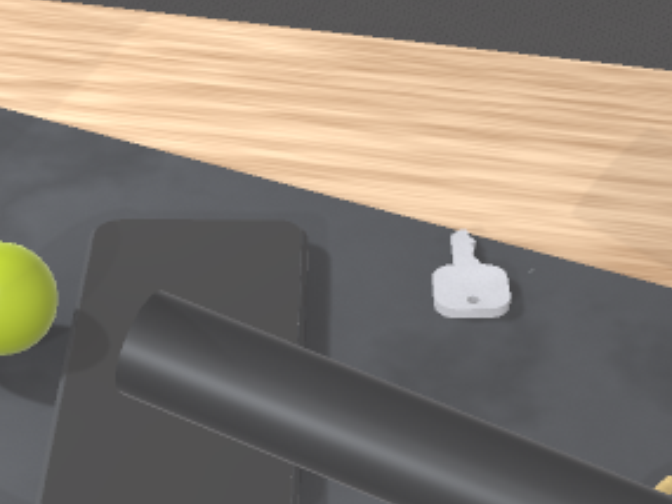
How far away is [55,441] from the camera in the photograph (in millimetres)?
491

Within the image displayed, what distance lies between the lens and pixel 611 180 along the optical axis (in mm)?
619

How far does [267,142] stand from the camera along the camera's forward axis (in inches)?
25.17

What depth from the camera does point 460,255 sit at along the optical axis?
572 mm

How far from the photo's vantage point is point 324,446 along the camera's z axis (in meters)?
0.34
